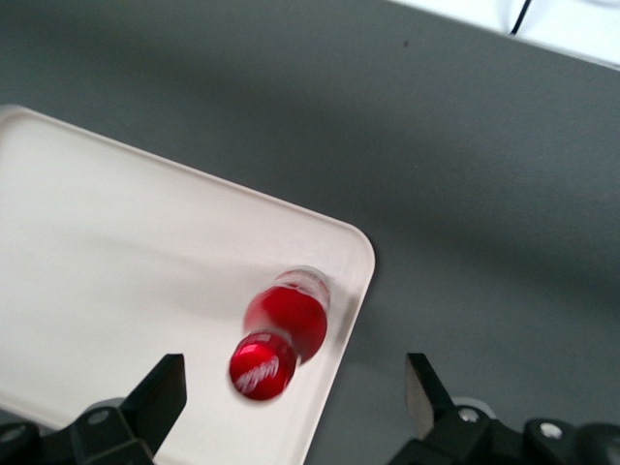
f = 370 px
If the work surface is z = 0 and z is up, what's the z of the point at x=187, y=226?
0 mm

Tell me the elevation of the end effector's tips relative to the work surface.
184 mm

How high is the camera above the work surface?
338 mm

